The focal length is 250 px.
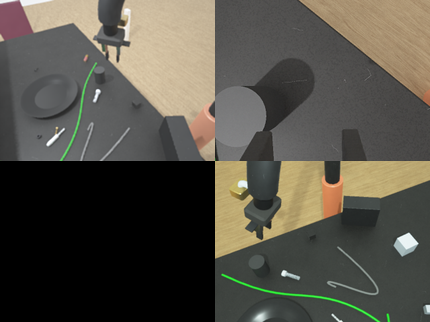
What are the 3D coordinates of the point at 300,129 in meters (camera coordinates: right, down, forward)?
(-0.023, 0.051, 0.269)

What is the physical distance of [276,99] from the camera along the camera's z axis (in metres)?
0.246

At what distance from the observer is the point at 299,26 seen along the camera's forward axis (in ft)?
0.889

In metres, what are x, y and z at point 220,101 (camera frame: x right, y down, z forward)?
(-0.082, 0.017, 0.206)

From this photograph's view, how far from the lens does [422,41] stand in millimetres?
1042

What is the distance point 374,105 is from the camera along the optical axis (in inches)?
10.40

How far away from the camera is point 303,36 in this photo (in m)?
0.270

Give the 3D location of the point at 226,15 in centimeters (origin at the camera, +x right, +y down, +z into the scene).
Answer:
(-10.7, -7.2, 27.7)

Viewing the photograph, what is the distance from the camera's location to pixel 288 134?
0.269 metres

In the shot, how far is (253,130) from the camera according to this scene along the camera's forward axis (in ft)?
0.668

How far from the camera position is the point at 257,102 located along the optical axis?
0.204m

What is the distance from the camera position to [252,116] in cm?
20.4

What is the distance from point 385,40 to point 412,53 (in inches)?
4.79
